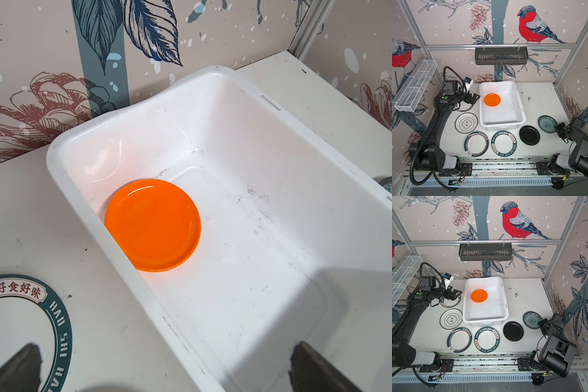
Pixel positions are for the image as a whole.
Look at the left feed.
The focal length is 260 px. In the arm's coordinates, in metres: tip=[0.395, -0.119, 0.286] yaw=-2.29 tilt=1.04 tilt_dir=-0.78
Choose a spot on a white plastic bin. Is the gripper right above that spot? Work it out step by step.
White plastic bin: pixel (256, 281)
Where the gripper would land: (141, 376)
Error right in the image ≈ 0.172 m
Error up in the image ≈ 0.113 m
Image right, in the arm's axes = (cos(yaw), sin(yaw)) = (cos(-2.29), sin(-2.29)) = (-0.659, -0.752)
Image up, in the arm's axes = (-sin(yaw), cos(yaw)) = (0.752, -0.659)
Move = error right × image right + error up × image up = 0.172 × (-0.659, -0.752) + 0.113 × (0.752, -0.659) = (-0.028, -0.204) m
Target = tip + move = (0.395, -0.119) + (-0.028, -0.204) = (0.367, -0.323) m
Length of the move = √((-0.028)² + (-0.204)²) = 0.206 m
Lined up (within 0.02 m)? 0.206 ≥ 0.02, so no
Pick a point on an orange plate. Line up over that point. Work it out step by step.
Orange plate: pixel (153, 224)
Where the gripper would land: (141, 376)
Error right in the image ≈ 0.011 m
Error up in the image ≈ 0.194 m
Image right, in the arm's axes = (cos(yaw), sin(yaw)) = (cos(-2.29), sin(-2.29)) = (-0.659, -0.752)
Image up, in the arm's axes = (-sin(yaw), cos(yaw)) = (0.752, -0.659)
Move = error right × image right + error up × image up = 0.011 × (-0.659, -0.752) + 0.194 × (0.752, -0.659) = (0.139, -0.136) m
Target = tip + move = (0.395, -0.119) + (0.139, -0.136) = (0.534, -0.255) m
Length of the move = √(0.139² + (-0.136)²) = 0.194 m
Lined up to begin with (within 0.02 m)? 0.194 ≥ 0.02, so no
